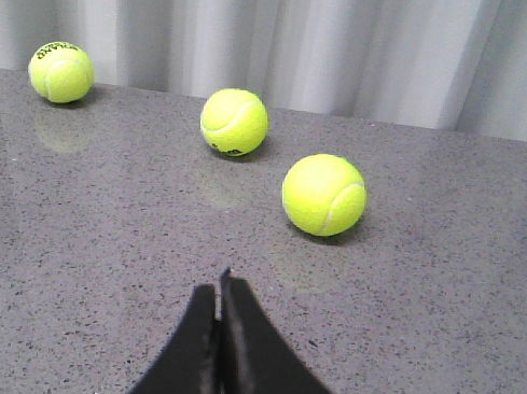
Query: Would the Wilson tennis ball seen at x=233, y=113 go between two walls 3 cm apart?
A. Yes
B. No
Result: B
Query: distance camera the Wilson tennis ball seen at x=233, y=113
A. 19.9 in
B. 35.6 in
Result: A
